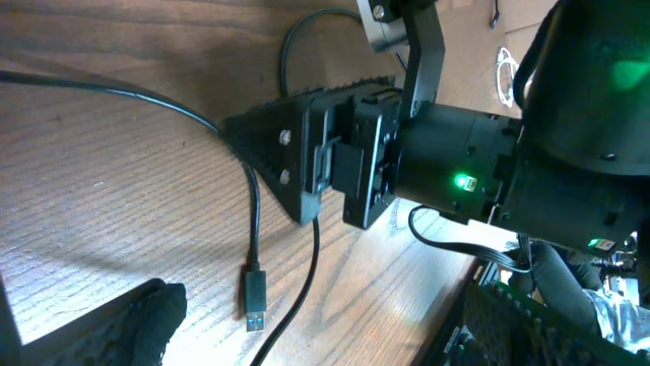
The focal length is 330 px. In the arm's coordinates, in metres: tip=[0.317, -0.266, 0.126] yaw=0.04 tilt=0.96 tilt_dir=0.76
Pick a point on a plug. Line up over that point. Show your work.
Plug: at (256, 276)
Where the gripper would land: (153, 259)
Offset right in the image ≈ 0.064 m
Offset up in the image ≈ -0.015 m
Image right, in the arm's axes = (cos(yaw), sin(yaw)) = (cos(0.04), sin(0.04)) = (0.999, 0.040)
Image up, in the arm's axes = (-sin(yaw), cos(yaw)) = (-0.040, 0.999)
Move = offset right · image right + offset up · image up = 0.064 · (0.999, 0.040) + (-0.015) · (-0.040, 0.999) = (0.065, -0.012) m
Goal = tip + move = (0.317, -0.266) + (0.065, -0.012) = (0.382, -0.278) m
Length of the move = √(0.065² + (-0.012)²) = 0.066 m
Lined up before moving (within 0.02 m)? 0.066 ≥ 0.02, so no
